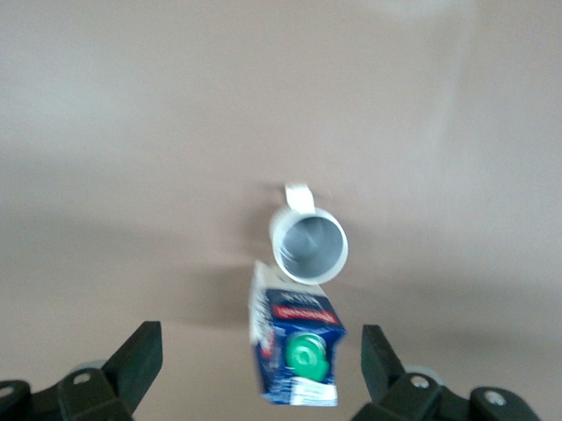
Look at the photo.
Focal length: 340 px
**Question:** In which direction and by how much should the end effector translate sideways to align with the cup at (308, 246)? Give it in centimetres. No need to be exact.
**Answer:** Right 4 cm

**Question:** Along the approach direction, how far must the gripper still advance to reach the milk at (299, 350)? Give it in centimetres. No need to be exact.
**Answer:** About 12 cm

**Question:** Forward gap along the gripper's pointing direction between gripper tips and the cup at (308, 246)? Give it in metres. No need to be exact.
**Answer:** About 0.31 m

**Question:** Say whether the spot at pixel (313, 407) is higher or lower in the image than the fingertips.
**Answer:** Lower

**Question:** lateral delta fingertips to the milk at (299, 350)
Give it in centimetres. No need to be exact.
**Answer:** Right 2 cm

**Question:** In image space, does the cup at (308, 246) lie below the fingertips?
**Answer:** No

